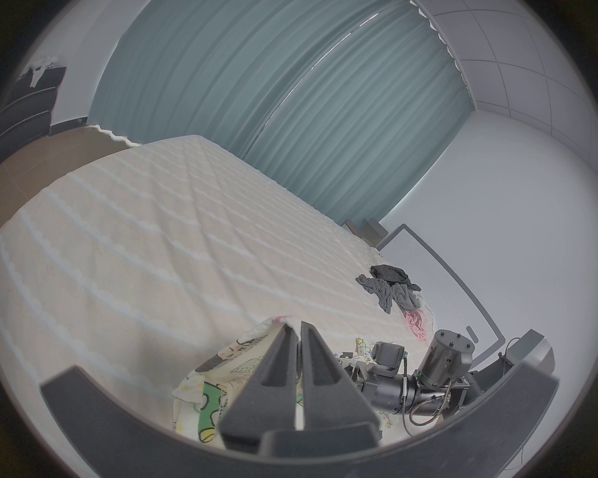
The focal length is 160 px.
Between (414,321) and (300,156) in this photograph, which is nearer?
(414,321)

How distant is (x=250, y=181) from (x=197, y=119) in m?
0.838

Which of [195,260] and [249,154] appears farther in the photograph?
[249,154]

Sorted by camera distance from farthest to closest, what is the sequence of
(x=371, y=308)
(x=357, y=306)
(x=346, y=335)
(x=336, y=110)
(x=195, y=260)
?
(x=336, y=110), (x=371, y=308), (x=357, y=306), (x=346, y=335), (x=195, y=260)

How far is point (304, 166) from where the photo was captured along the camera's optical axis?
4.470ft

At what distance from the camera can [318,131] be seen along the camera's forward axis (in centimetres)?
118.7

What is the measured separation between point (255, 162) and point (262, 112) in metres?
0.411

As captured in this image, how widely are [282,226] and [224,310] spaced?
0.437 metres

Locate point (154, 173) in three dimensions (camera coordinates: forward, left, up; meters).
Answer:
(0.337, 0.401, 0.183)

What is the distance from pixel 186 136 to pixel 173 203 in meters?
0.682

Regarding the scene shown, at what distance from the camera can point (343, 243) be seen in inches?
39.84

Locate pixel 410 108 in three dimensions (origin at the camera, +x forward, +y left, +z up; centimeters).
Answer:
(110.5, -110.0, 129.2)

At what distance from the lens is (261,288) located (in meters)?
0.329

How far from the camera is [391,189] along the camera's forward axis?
1682 mm

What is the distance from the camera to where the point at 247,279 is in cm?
32.3

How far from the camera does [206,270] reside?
26.6 centimetres

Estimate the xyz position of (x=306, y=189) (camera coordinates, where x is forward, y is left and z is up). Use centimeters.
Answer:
(150.3, -7.2, 47.9)

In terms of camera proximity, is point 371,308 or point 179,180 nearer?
point 179,180

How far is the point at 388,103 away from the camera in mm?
1079

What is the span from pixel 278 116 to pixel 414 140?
141.8 centimetres

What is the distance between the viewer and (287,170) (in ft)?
4.462

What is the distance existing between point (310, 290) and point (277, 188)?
0.758 metres

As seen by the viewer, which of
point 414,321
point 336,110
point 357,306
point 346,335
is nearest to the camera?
point 346,335
